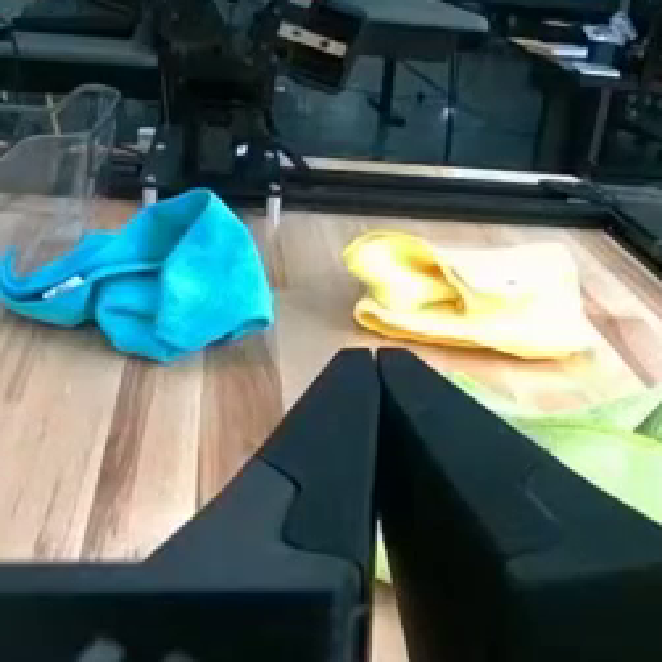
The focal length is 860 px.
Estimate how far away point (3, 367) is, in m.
0.47
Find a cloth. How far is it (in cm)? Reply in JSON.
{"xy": [486, 299], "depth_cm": 56.4}
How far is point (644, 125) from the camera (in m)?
3.98
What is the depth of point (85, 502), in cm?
36.8
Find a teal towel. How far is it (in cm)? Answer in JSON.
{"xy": [164, 278], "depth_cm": 49.5}
